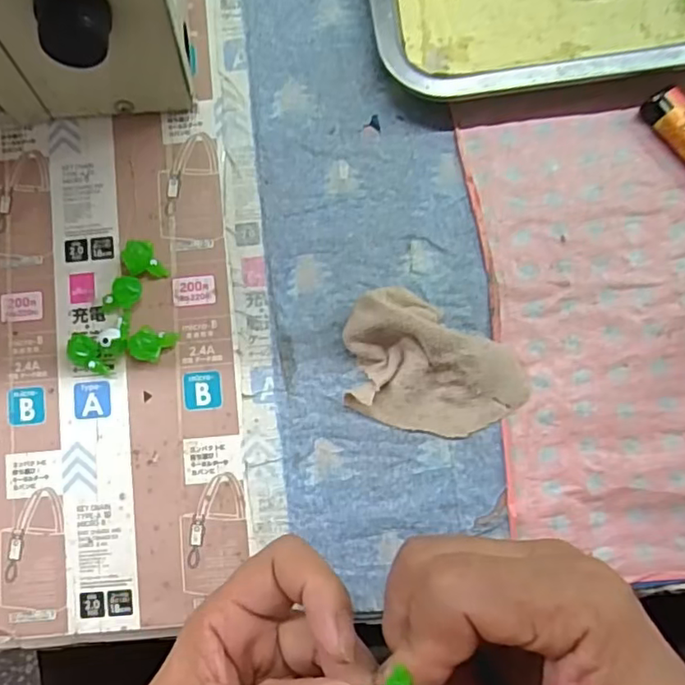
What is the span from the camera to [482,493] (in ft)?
1.016

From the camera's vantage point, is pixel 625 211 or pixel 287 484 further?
pixel 625 211

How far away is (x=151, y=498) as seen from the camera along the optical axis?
0.966 ft

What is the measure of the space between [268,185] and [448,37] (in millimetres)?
131

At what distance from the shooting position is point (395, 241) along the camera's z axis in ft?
1.093

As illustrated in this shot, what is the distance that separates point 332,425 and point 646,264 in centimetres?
18.9

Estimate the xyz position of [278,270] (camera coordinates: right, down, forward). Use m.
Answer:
(-0.036, -0.039, 0.326)

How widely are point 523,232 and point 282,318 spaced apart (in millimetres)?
137

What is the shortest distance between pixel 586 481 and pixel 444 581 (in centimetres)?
16.1

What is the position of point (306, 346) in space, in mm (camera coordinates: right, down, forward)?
(-20, 3, 316)

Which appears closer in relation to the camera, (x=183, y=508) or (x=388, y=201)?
(x=183, y=508)

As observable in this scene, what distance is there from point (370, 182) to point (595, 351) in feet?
0.495

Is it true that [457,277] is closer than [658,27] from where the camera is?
Yes

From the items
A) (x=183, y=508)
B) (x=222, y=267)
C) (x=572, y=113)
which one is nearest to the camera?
(x=183, y=508)

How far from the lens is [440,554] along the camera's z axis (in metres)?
0.197

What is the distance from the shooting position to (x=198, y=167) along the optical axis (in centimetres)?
33.6

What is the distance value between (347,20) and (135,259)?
0.603 feet

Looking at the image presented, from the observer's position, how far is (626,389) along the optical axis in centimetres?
32.9

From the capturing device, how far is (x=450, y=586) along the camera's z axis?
0.184 m

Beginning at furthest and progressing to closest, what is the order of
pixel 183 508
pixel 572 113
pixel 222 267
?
pixel 572 113 > pixel 222 267 > pixel 183 508

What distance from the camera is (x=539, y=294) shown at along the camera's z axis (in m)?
0.332

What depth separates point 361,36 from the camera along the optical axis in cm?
35.4

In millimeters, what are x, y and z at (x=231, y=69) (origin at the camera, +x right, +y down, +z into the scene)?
(-65, -155, 347)
